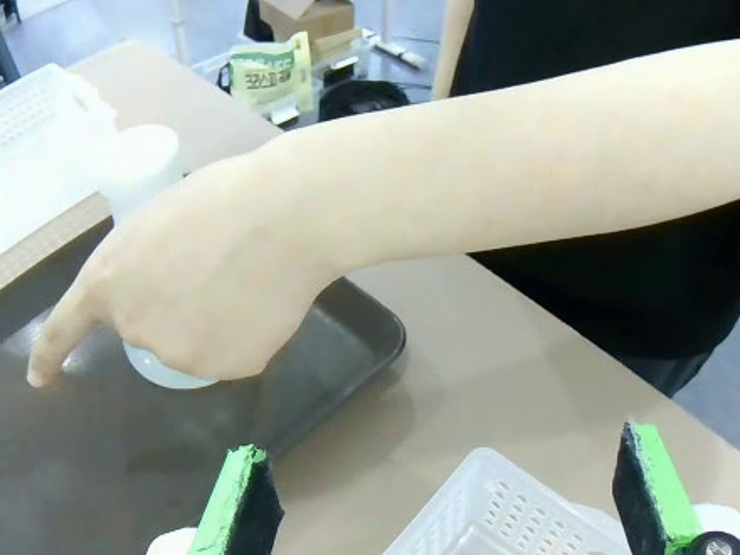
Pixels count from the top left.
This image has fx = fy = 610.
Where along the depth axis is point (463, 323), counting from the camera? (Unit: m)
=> 0.448
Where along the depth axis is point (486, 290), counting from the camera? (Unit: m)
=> 0.467
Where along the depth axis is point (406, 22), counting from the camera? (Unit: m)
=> 2.821
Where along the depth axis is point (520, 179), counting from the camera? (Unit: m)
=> 0.222
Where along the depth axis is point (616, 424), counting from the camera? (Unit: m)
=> 0.385
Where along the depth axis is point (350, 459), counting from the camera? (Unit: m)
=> 0.379
